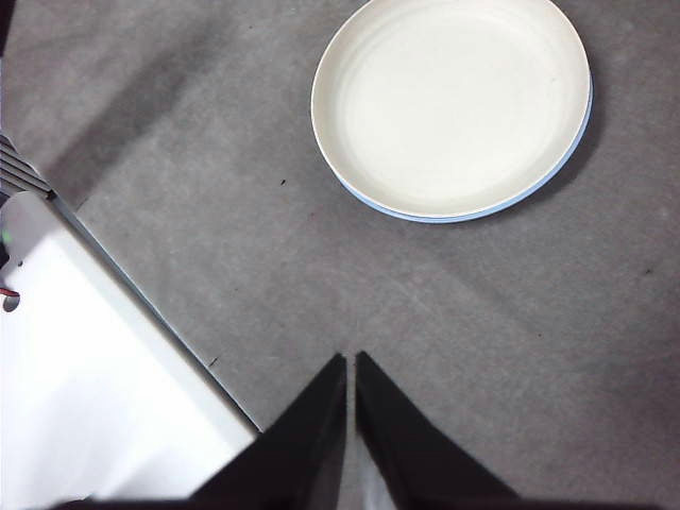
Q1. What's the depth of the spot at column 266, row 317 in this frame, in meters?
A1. 0.374 meters

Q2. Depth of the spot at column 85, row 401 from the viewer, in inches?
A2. 15.4 inches

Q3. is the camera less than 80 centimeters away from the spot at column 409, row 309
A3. yes

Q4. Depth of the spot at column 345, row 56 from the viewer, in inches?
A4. 15.9 inches

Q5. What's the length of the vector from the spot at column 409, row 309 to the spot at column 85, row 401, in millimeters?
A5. 273 millimeters

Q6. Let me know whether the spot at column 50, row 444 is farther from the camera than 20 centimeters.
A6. yes

